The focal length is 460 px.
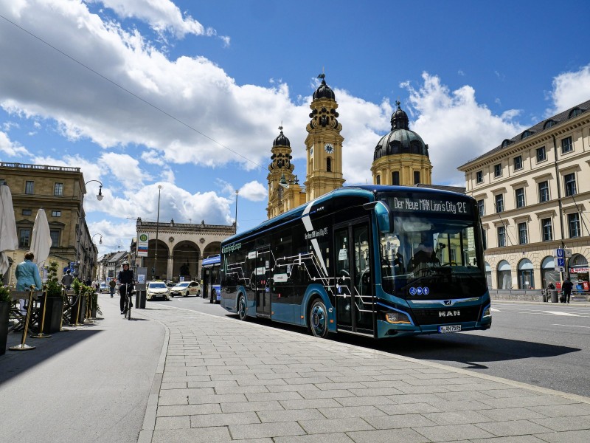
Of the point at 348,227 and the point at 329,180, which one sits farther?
the point at 329,180

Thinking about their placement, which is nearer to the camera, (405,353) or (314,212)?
(405,353)

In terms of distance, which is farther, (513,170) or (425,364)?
(513,170)

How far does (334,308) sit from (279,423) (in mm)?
5880

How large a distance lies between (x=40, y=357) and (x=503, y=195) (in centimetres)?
4547

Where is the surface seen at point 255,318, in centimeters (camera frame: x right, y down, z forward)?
(-147, 362, 1709)

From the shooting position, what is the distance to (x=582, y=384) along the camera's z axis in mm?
5898

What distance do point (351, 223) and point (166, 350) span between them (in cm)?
426

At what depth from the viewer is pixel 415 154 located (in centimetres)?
7038

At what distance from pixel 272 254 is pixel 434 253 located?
578cm

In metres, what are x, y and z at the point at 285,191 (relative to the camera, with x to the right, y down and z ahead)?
(-1.60, -5.20, 79.81)

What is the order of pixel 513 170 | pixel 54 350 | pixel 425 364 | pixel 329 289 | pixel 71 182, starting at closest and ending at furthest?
pixel 425 364 < pixel 54 350 < pixel 329 289 < pixel 513 170 < pixel 71 182

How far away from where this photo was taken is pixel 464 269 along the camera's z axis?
861cm

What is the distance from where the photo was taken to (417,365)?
21.9ft

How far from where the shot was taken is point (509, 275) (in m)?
43.9

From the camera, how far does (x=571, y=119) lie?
36938 millimetres

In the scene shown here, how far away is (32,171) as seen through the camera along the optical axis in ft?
213

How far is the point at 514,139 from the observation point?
4516cm

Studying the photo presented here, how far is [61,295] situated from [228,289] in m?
7.13

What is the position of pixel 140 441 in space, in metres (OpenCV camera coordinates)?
(-1.17, 1.66, 3.48)

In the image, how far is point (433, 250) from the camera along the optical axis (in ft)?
27.8

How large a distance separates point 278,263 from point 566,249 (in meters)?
31.3

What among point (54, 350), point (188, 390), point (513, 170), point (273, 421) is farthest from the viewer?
point (513, 170)
